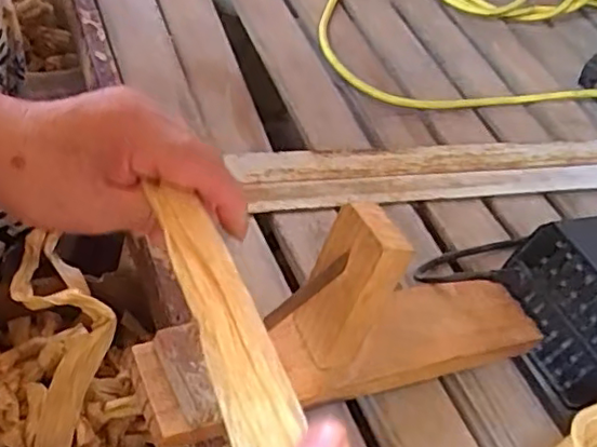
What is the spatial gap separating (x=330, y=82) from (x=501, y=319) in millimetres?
297

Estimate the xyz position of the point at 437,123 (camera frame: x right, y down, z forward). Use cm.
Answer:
(13.1, -9.7, 67.4)

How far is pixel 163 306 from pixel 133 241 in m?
0.07

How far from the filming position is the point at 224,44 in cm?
65.3

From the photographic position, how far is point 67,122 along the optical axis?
26.6cm

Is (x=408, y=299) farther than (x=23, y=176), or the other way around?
(x=408, y=299)

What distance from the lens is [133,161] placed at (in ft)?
0.90

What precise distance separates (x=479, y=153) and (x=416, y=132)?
0.06m

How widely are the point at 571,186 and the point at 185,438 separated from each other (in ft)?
1.58

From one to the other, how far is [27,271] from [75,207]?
9.18 inches

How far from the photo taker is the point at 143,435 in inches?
18.75

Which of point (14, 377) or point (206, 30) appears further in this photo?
point (206, 30)

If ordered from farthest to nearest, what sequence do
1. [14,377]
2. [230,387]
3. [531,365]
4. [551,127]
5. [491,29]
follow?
[491,29] → [551,127] → [531,365] → [14,377] → [230,387]

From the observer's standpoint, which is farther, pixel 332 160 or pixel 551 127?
pixel 551 127

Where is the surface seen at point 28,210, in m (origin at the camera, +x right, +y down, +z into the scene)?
(-0.118, -0.006, 0.274)

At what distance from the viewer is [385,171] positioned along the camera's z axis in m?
0.60

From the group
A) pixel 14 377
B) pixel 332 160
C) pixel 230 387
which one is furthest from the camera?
pixel 332 160

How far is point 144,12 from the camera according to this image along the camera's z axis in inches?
24.89

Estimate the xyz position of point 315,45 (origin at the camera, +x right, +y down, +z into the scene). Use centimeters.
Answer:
(1.4, -18.5, 69.9)

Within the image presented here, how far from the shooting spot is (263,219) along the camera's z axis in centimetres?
51.6

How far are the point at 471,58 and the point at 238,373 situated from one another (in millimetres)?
655

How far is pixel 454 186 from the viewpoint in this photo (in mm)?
622

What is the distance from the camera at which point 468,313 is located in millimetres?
477
